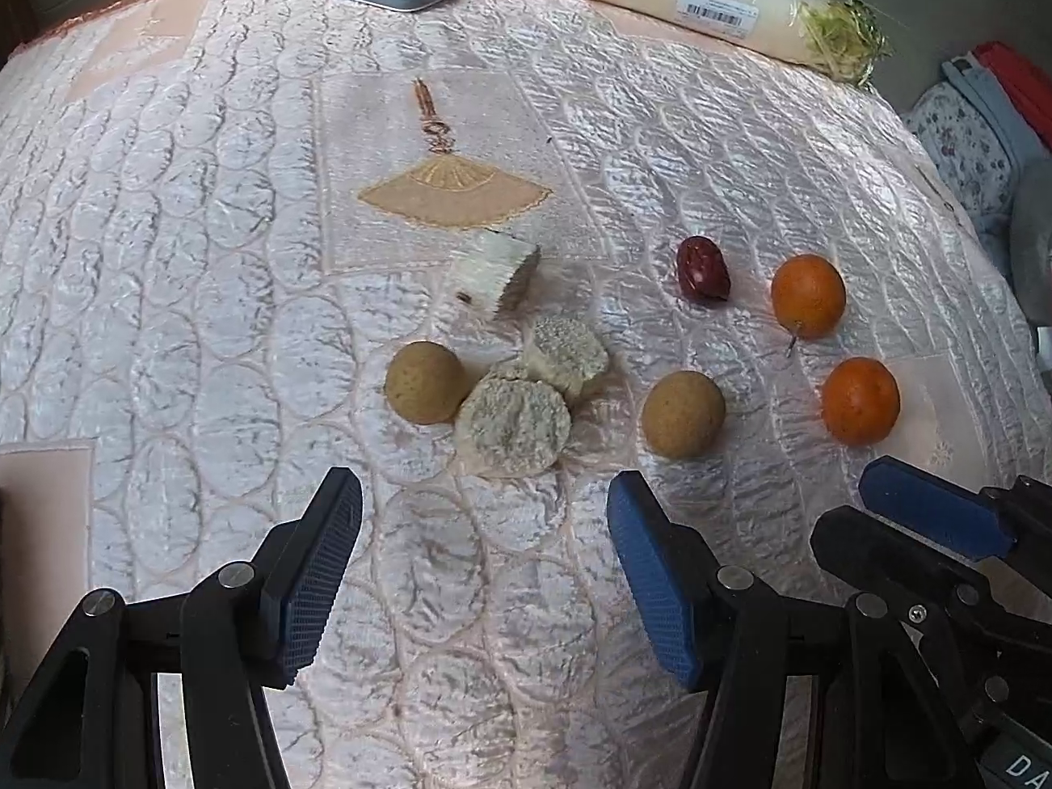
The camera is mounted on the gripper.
A string stretched from the red date seen at (701,269) to the quilted bedspread seen at (145,258) would measure 21.9 centimetres.
A string stretched from the tangerine seen at (859,393) to the pale crumbly chunk seen at (513,426) would measure 13.0 centimetres.
The physical width of the pale crumbly chunk seen at (513,426) comes out to 3.2 centimetres.
Measured from the camera, the closer of the red date seen at (701,269) and the pale crumbly chunk seen at (513,426) is the pale crumbly chunk.
